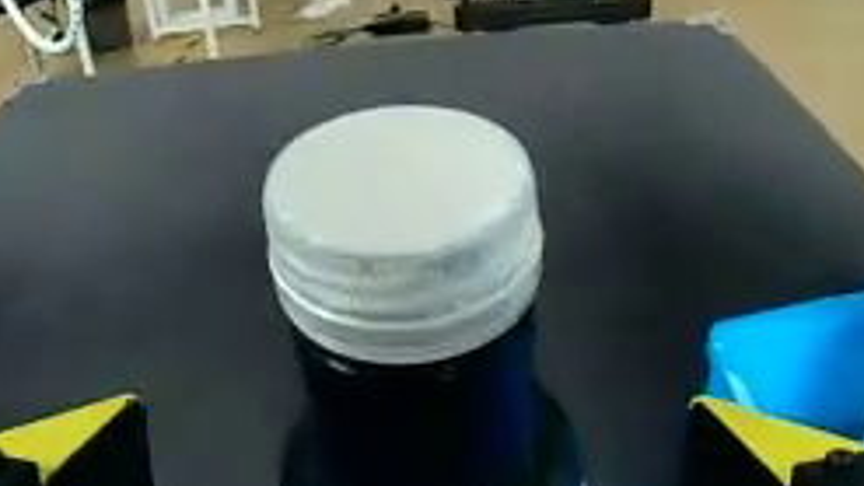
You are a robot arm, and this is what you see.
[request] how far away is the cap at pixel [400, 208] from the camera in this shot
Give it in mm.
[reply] It's roughly 99 millimetres from the lens.
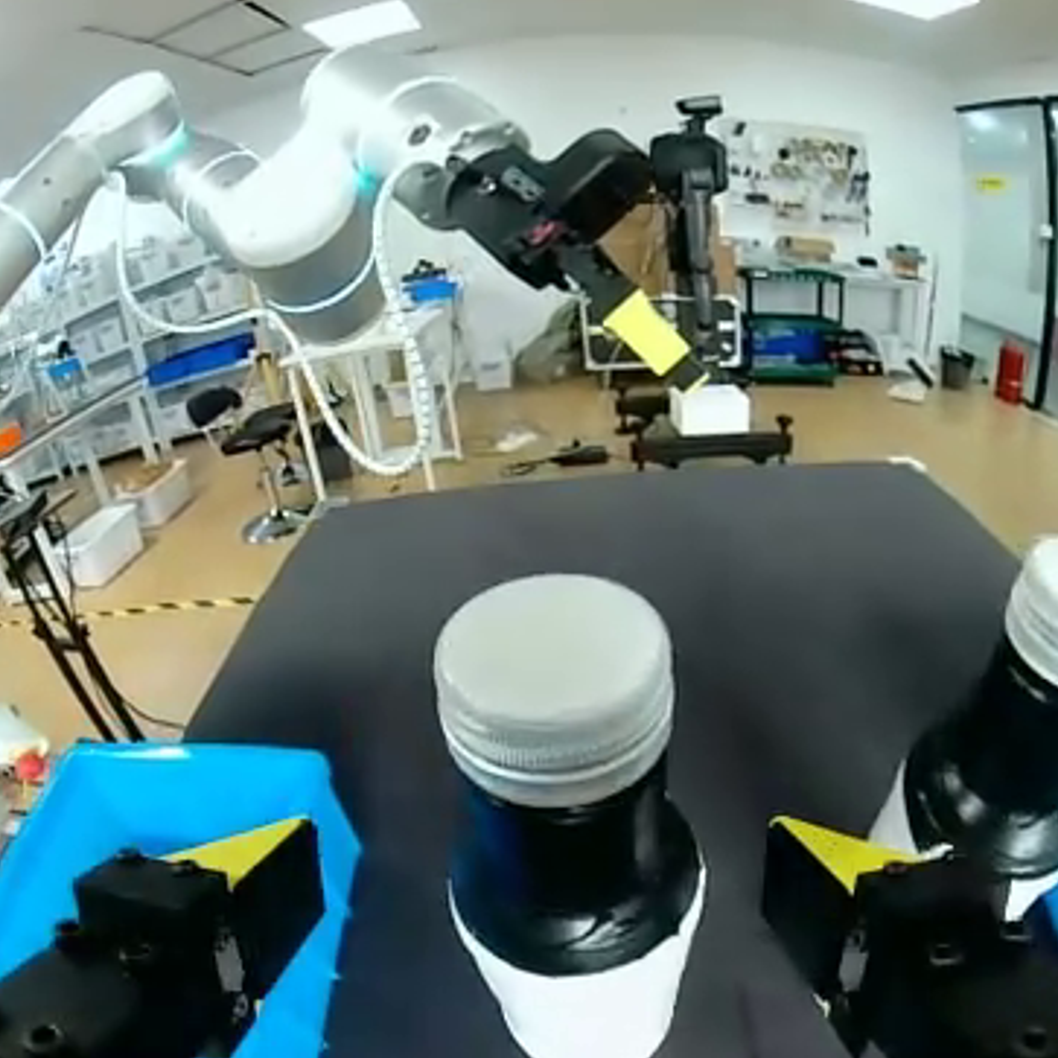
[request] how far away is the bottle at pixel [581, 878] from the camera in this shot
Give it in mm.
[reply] It's roughly 107 millimetres from the lens.
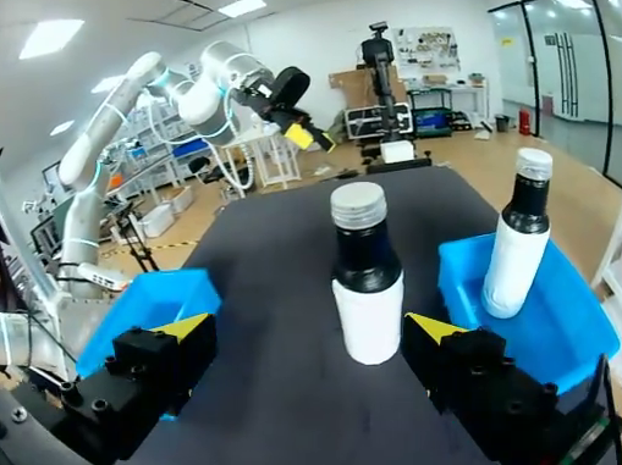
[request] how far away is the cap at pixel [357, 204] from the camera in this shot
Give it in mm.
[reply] It's roughly 174 millimetres from the lens.
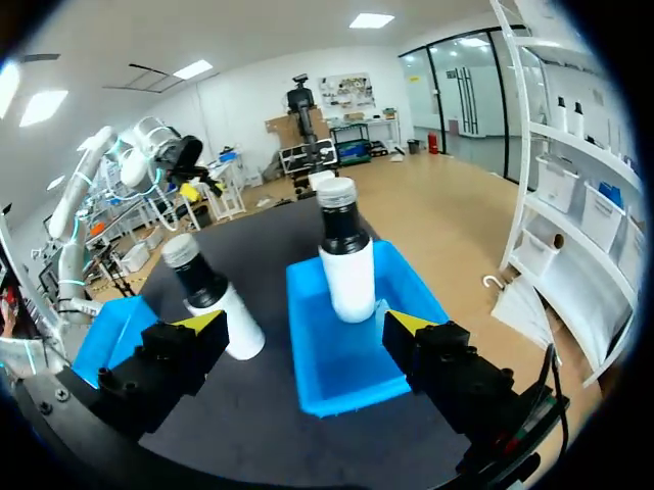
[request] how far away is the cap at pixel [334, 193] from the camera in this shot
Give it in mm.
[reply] It's roughly 210 millimetres from the lens.
